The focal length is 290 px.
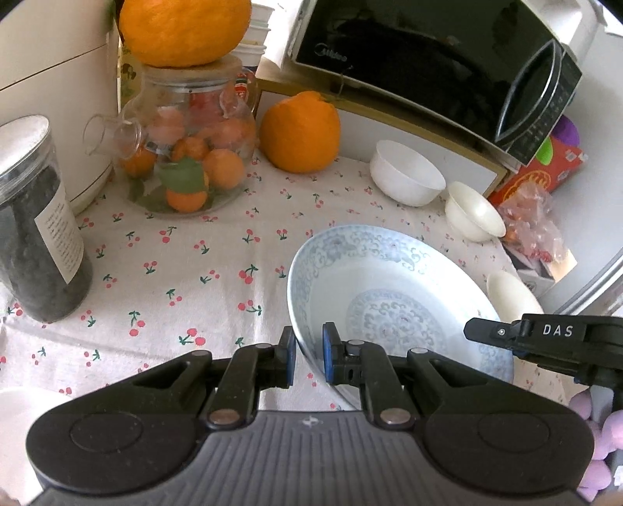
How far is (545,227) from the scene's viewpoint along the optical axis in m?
0.51

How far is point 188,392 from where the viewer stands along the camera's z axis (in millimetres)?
69

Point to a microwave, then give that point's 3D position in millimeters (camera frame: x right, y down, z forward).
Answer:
[428,66], at (149, -246, 276)

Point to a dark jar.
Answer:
[35,225]

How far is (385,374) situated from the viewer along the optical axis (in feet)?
0.26

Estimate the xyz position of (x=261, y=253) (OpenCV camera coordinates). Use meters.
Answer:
(-0.039, -0.009, 0.234)

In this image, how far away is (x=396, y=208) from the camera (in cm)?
35.2

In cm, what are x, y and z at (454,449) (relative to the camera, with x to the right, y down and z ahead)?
(2.9, 3.7, 4.4)

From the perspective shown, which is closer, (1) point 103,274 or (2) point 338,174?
(1) point 103,274

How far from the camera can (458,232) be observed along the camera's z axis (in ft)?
1.21

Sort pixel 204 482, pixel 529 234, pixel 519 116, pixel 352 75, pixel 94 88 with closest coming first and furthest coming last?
pixel 204 482 → pixel 94 88 → pixel 352 75 → pixel 519 116 → pixel 529 234

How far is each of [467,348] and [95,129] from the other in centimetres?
30.5

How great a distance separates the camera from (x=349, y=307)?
19.1 centimetres

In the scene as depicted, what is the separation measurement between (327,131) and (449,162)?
0.899ft

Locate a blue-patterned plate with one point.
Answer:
(389,295)

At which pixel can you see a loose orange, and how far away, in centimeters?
(299, 132), 28.1 centimeters

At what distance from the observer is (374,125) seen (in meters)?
0.38

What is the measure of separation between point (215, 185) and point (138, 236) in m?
0.08

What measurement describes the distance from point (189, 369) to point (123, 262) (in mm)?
152

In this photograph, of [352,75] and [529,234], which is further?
[529,234]

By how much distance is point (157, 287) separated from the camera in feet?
0.61
